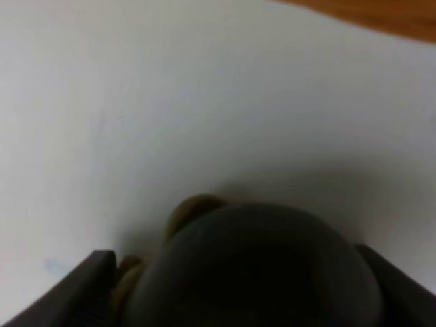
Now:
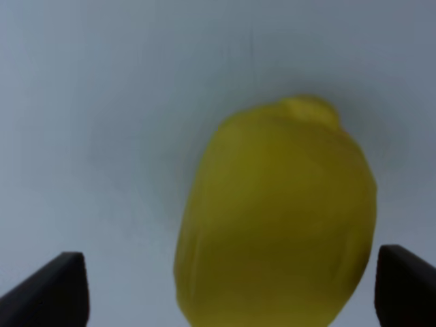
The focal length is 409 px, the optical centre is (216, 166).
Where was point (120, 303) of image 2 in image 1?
out of view
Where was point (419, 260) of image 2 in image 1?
on the gripper
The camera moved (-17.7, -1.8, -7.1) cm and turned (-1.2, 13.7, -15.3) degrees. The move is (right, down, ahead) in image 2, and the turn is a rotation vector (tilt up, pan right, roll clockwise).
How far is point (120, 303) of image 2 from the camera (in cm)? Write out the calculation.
Match in image 1: out of view, so can't triangulate
Depth ≈ 17.9 cm
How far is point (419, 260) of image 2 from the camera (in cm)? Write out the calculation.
Match in image 1: it moves with the camera, so can't triangulate
Depth ≈ 10.5 cm
